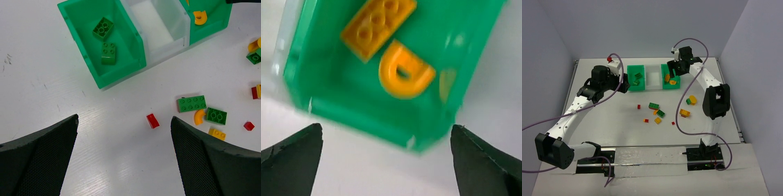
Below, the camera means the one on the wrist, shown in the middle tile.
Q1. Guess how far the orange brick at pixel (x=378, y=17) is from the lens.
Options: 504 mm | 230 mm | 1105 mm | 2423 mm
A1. 230 mm

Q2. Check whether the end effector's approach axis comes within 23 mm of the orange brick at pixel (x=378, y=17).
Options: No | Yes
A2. Yes

